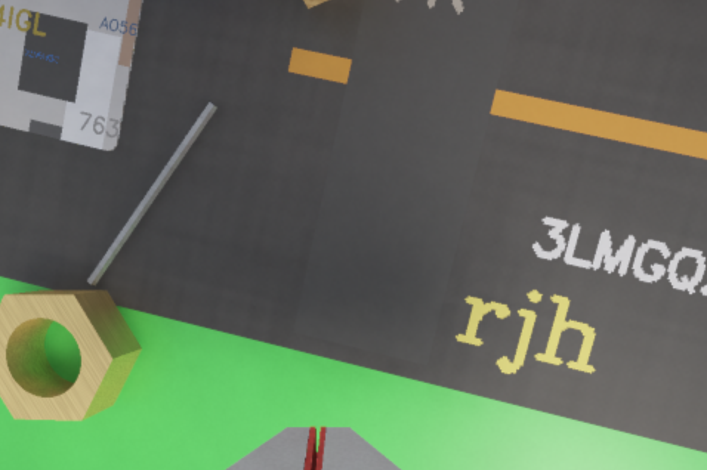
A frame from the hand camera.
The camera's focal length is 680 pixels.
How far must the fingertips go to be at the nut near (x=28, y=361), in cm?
The nut near (x=28, y=361) lies roughly 11.2 centimetres from the fingertips.

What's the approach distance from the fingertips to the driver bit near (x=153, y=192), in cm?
Along the tool axis, the driver bit near (x=153, y=192) sits beyond the tool tip by 7.1 centimetres.

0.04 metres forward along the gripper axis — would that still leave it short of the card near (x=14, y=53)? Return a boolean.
true

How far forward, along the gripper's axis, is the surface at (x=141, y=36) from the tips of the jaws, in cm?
Projected onto the approach axis, the distance from the fingertips to the surface at (x=141, y=36) comes to 8.5 centimetres.

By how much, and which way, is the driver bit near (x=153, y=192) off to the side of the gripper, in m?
The side offset from the fingertips to the driver bit near (x=153, y=192) works out to 0.055 metres left.

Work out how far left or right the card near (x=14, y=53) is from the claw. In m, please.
Measured sideways from the fingers, the position of the card near (x=14, y=53) is 0.099 metres left.

